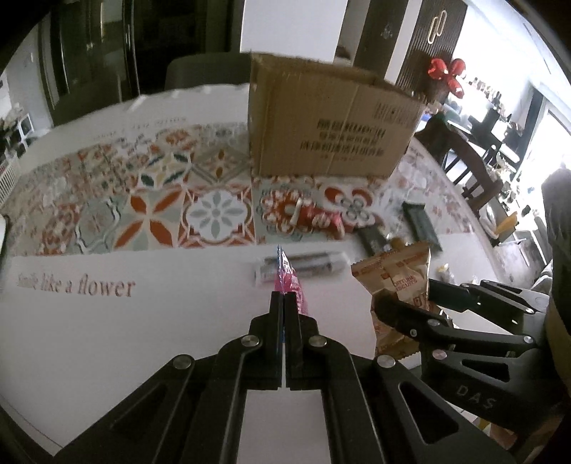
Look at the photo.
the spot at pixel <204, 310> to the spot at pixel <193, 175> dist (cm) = 19.4
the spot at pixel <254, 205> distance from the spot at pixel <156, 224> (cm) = 12.4
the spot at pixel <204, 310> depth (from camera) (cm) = 18.9
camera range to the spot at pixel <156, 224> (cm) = 23.3
